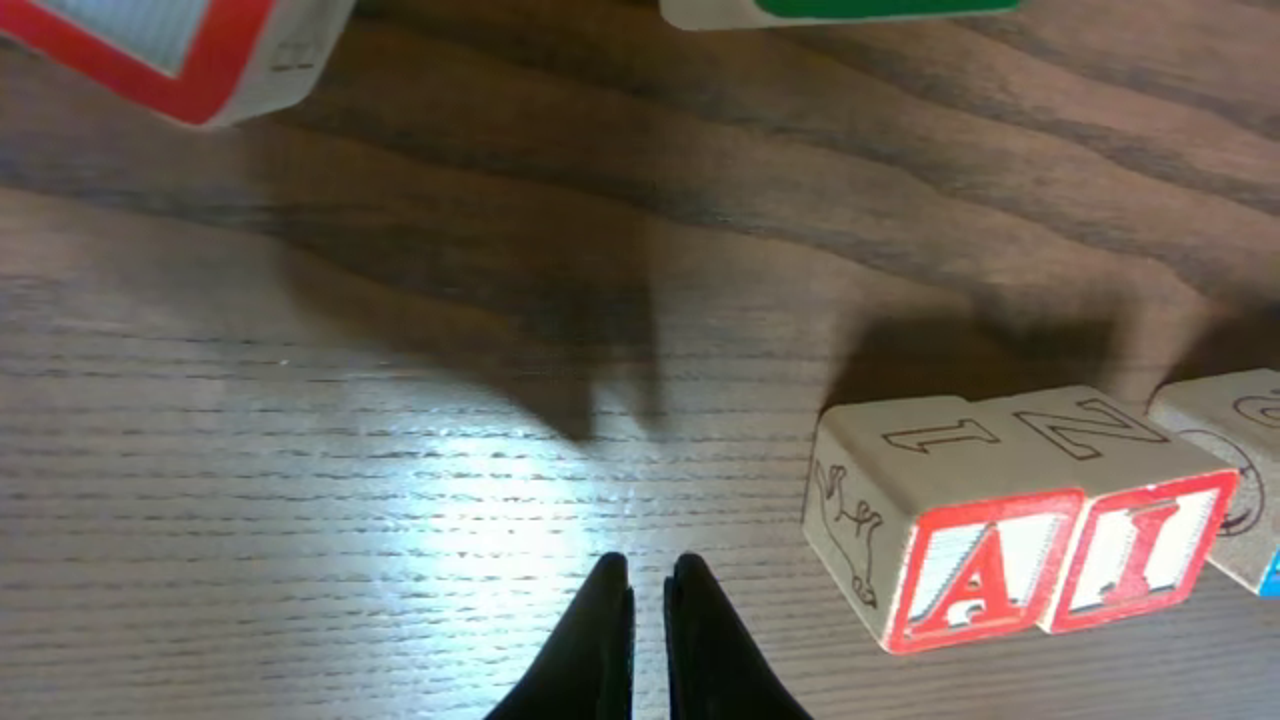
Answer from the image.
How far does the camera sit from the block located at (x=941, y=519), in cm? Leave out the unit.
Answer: 9.2
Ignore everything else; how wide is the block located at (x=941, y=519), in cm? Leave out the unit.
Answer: 4.4
